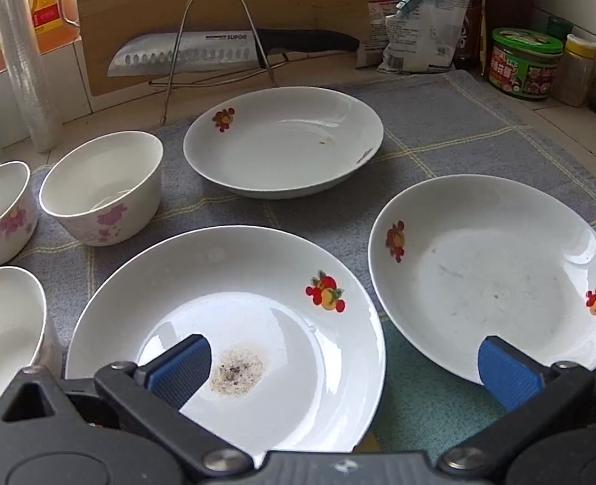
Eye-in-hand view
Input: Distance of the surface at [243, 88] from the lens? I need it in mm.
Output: 510
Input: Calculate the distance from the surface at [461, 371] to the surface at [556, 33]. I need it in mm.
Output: 538
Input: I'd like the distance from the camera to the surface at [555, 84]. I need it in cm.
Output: 47.1
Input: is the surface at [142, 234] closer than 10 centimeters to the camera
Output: Nope.
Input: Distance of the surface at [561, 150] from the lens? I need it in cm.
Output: 37.9
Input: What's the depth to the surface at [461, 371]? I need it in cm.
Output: 19.4
